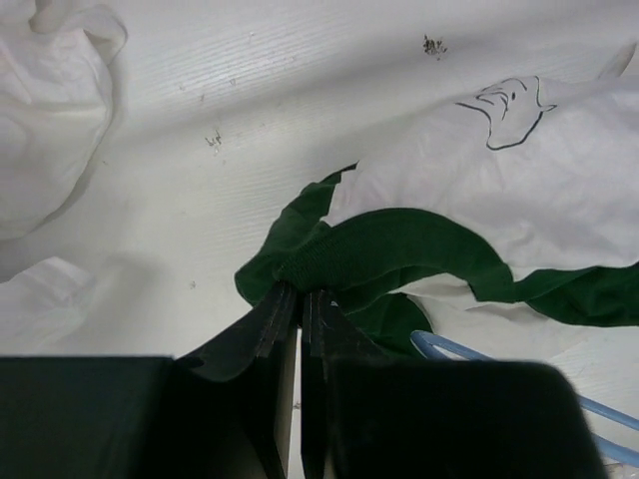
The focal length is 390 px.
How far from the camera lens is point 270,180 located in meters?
0.35

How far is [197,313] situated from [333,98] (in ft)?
0.78

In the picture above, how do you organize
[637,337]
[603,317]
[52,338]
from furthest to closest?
[637,337] > [603,317] > [52,338]

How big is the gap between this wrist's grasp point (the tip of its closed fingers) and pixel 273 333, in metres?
0.06

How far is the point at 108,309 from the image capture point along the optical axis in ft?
1.26

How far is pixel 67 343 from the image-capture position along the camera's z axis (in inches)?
15.62

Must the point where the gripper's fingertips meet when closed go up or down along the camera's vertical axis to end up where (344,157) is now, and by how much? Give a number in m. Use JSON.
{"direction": "up", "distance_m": 0.093}

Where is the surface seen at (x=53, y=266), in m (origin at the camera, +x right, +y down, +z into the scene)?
(-0.192, 0.016, 0.282)

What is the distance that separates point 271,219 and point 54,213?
20.5 cm

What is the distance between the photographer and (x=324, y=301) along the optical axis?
0.382 ft

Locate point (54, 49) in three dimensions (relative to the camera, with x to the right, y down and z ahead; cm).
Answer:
(-20.3, -15.3, 30.0)

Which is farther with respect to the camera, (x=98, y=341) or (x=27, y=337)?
(x=98, y=341)

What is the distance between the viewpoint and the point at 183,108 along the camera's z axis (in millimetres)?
334

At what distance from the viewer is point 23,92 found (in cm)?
30.1

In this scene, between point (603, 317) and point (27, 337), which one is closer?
point (27, 337)

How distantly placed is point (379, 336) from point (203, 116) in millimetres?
241

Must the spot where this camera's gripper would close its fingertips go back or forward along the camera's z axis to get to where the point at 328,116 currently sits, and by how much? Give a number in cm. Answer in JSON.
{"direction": "forward", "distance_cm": 18.1}

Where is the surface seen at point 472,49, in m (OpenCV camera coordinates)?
(0.127, -0.159, 0.313)

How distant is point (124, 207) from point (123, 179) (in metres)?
0.03

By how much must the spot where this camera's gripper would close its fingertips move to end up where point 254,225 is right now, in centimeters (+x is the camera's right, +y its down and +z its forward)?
(-5.1, -3.6, 20.8)

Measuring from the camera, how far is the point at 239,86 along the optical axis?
328 millimetres

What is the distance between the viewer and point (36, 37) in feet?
1.00

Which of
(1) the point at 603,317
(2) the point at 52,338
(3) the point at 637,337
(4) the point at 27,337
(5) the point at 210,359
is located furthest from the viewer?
(3) the point at 637,337

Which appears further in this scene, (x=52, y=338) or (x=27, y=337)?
(x=52, y=338)

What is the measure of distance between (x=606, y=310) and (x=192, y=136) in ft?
1.24

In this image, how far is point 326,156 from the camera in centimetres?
33.9

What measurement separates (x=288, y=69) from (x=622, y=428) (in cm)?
46.1
